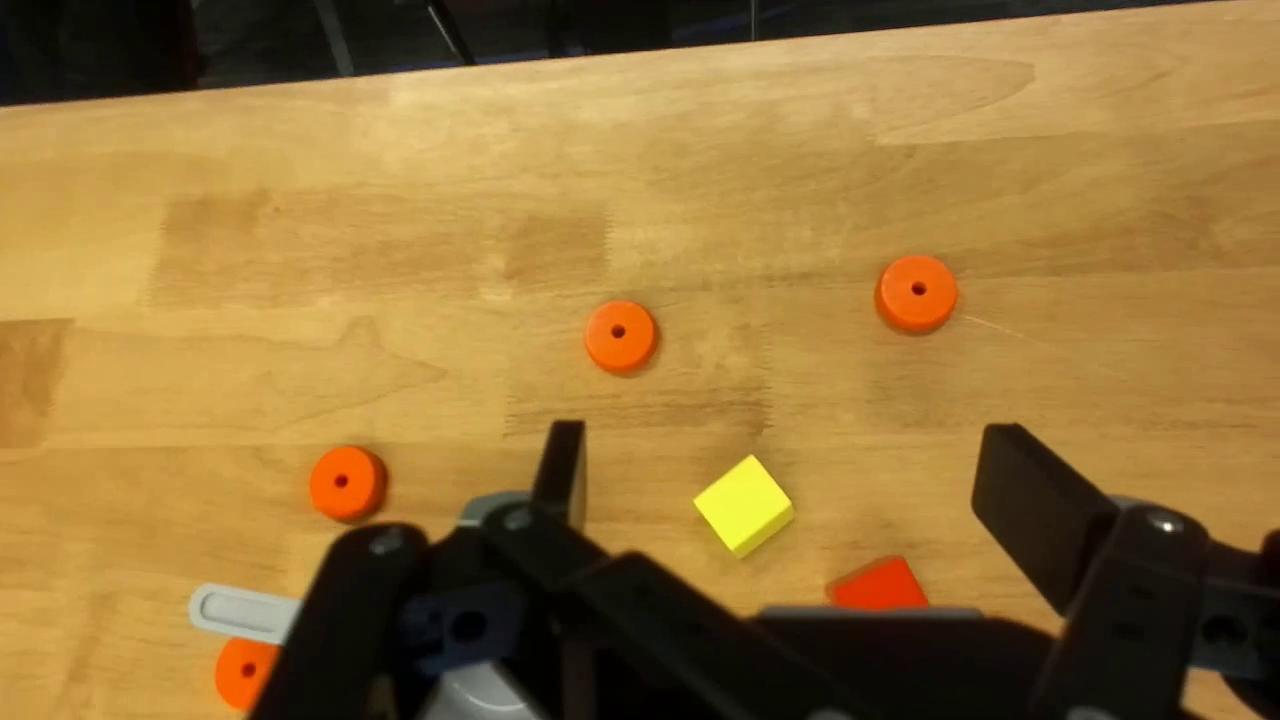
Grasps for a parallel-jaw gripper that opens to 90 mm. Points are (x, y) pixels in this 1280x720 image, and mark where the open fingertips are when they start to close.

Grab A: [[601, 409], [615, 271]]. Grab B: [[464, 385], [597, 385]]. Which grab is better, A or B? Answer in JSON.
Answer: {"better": "A", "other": "misses"}

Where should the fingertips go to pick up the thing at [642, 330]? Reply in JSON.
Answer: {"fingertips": [[571, 370], [672, 310]]}

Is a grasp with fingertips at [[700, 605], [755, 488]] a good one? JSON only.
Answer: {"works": false, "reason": "finger_hits_object"}

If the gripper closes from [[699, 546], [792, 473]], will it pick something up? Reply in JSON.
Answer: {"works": true}

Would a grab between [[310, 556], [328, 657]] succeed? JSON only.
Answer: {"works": true}

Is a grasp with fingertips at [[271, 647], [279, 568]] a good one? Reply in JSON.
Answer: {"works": true}

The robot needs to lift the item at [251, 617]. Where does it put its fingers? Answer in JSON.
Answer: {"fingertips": [[262, 655], [281, 562]]}

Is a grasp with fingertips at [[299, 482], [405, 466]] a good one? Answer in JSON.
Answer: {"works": true}

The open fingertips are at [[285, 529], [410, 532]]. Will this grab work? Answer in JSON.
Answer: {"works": false, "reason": "slips"}

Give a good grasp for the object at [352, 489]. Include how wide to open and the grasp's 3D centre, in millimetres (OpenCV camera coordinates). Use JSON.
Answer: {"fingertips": [[338, 541], [366, 428]], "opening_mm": 58, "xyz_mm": [-149, 62, 377]}

